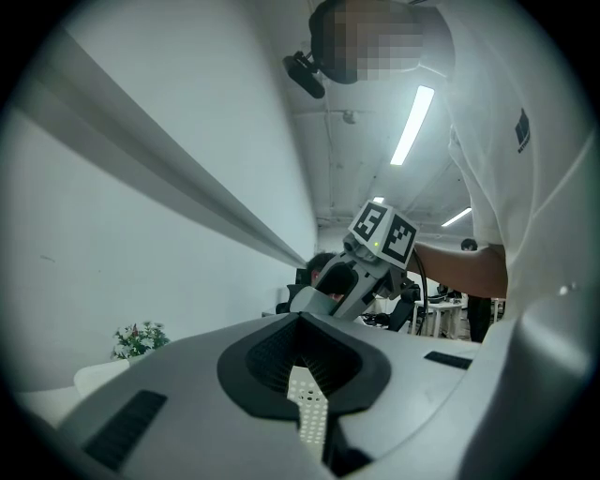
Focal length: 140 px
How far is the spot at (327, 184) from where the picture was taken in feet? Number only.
10.1
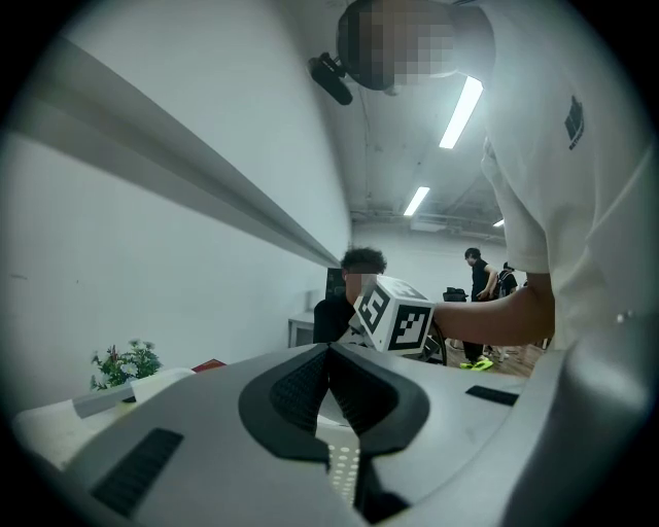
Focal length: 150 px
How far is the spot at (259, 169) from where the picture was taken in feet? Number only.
2.0
